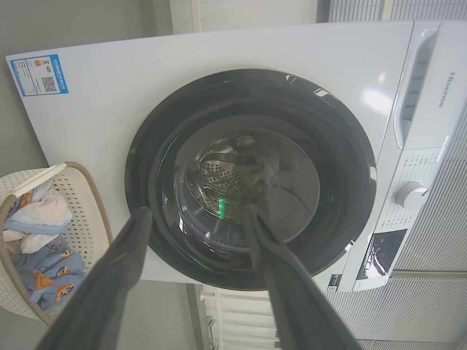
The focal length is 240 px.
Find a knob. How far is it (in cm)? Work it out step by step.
Position in the image: (412, 195)
Edges: (404, 207), (420, 184)
Span in the image = sqrt((420 - 404)^2 + (207 - 184)^2) = 28 px
Physical span: about 5.2 cm
Distance = focal length * physical span / span in the image = 240 * 5.2 / 28 = 44.6 cm
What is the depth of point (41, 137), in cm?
50.3
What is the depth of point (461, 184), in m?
1.355
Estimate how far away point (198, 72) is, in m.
0.402
